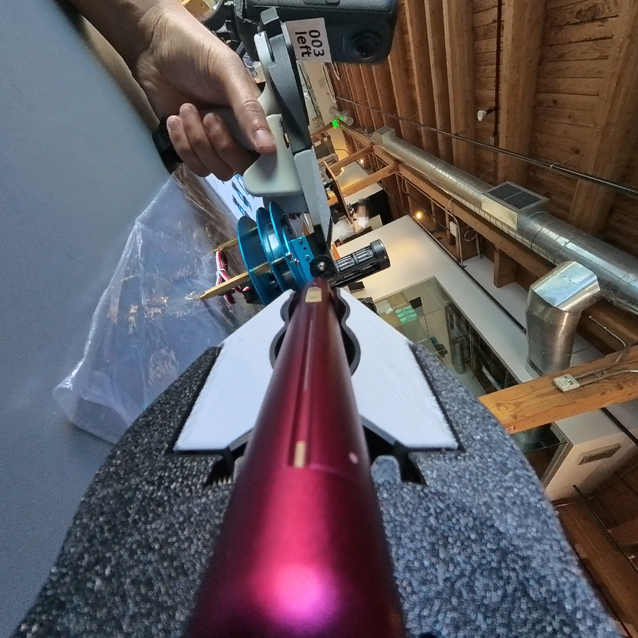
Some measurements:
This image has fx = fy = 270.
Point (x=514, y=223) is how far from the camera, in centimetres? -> It's 304.3 centimetres away.
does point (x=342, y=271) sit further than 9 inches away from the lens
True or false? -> True.
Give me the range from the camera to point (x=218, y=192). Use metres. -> It's 0.324 metres away.
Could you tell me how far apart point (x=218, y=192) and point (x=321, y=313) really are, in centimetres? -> They're about 29.7 centimetres apart.
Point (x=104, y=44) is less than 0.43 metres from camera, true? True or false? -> True.
